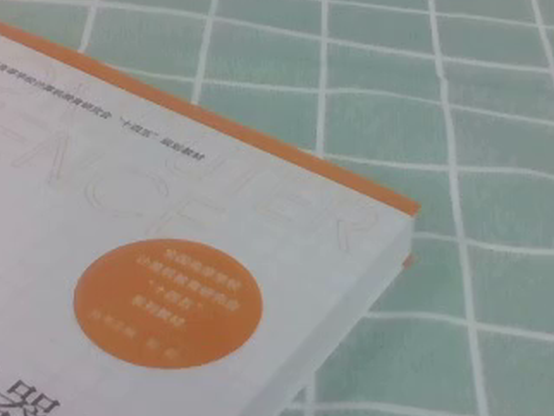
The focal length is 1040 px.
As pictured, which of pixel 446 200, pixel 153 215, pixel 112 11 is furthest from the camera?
pixel 112 11

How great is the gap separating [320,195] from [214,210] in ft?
0.113

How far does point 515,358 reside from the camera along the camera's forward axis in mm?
301

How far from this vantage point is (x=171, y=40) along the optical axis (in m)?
0.420

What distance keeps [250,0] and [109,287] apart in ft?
0.672

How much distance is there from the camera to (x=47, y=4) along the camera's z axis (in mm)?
432

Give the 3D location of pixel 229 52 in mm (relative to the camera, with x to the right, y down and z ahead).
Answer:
(-19, -62, 417)

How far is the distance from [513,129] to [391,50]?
6.5cm

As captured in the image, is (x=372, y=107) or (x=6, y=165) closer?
(x=6, y=165)

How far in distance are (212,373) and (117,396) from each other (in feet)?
0.082

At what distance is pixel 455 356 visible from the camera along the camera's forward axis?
29.9cm

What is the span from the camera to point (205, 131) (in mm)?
343

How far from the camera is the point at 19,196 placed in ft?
1.012

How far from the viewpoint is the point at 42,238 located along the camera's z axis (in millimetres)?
295

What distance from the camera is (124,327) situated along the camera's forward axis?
271 mm

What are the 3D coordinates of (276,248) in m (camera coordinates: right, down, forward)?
(0.000, 0.012, 0.302)

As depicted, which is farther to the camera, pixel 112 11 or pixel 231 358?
pixel 112 11

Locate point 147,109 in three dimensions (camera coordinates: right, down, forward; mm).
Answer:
(-44, -33, 350)

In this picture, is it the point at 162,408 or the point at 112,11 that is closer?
the point at 162,408

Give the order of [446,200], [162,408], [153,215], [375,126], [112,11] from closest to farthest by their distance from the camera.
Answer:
[162,408] → [153,215] → [446,200] → [375,126] → [112,11]

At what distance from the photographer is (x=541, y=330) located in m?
0.311

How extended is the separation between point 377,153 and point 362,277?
0.085m

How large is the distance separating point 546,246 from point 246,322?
116 mm
